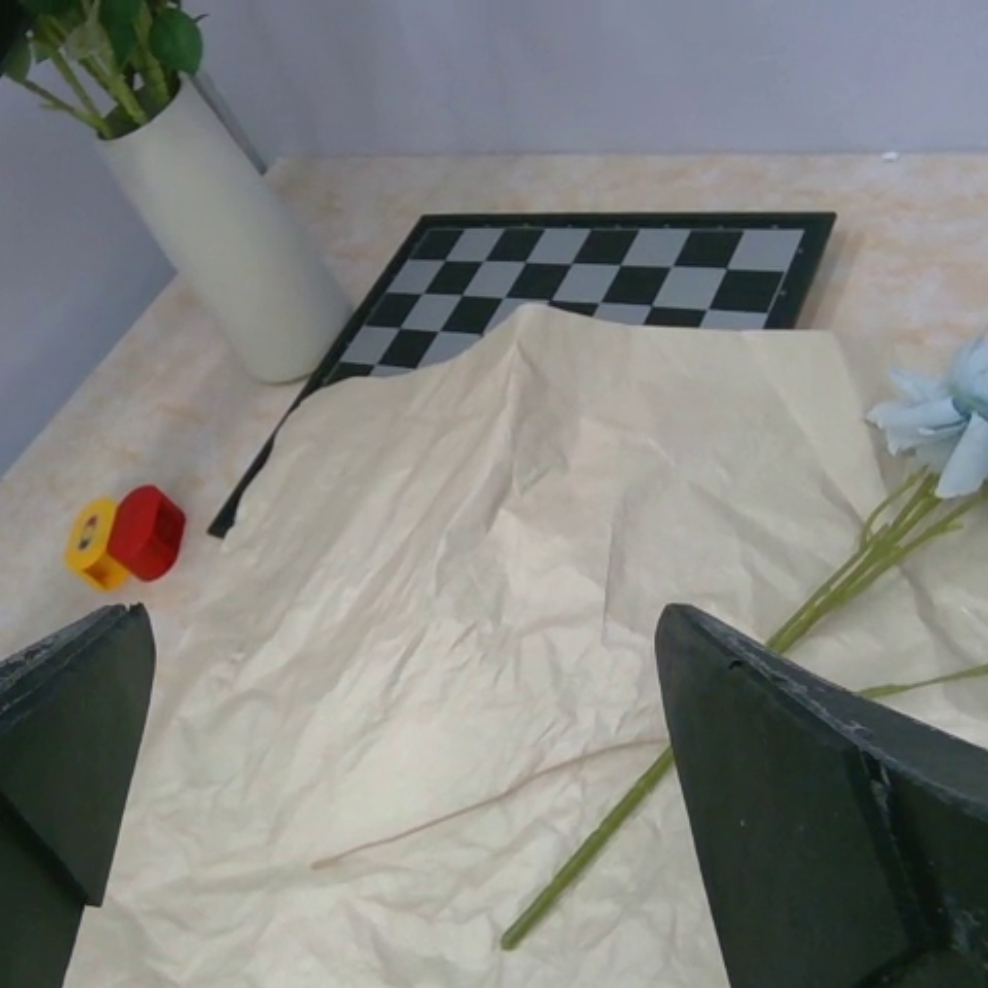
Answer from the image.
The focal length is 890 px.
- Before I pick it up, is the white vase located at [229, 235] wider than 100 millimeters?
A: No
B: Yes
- A
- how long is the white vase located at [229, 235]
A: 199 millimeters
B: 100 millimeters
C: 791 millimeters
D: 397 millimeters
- A
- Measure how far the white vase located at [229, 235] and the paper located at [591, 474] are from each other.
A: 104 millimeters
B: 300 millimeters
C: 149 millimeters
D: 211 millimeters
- B
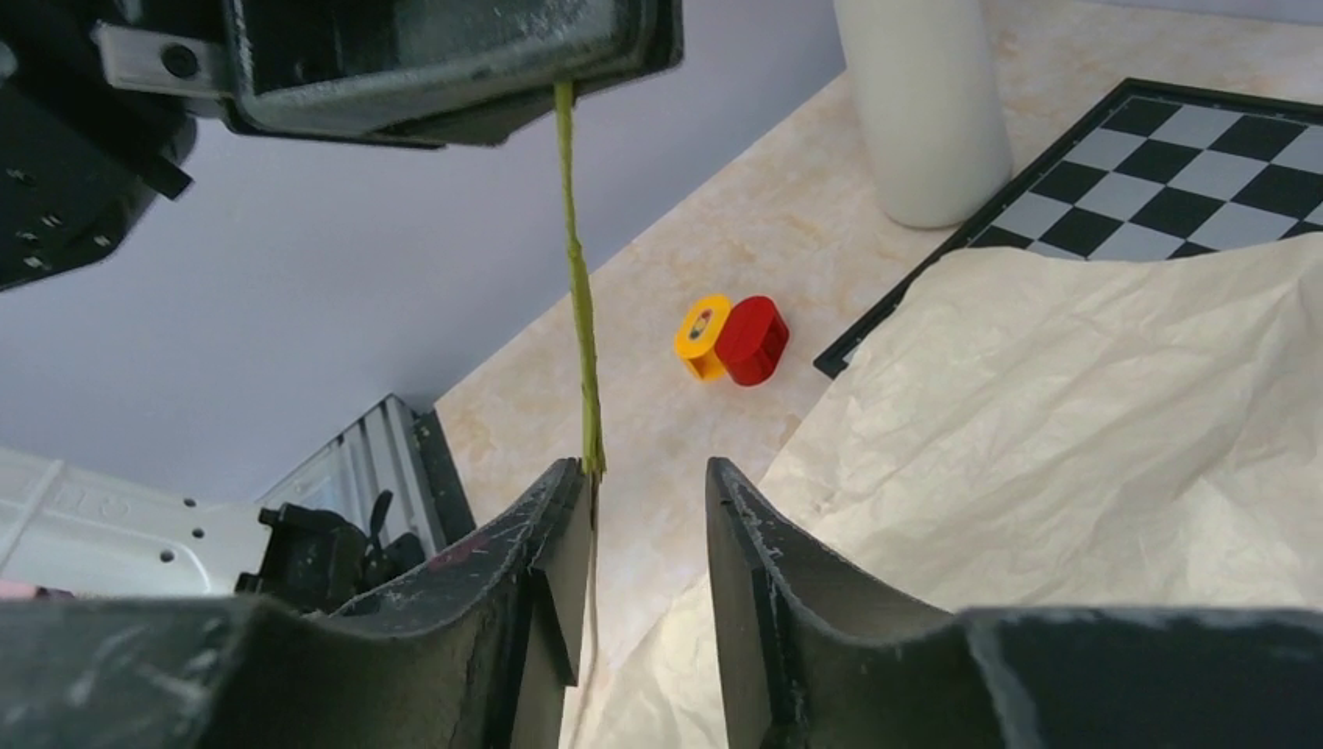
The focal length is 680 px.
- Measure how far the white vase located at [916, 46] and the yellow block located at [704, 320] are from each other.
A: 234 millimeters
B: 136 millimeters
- A
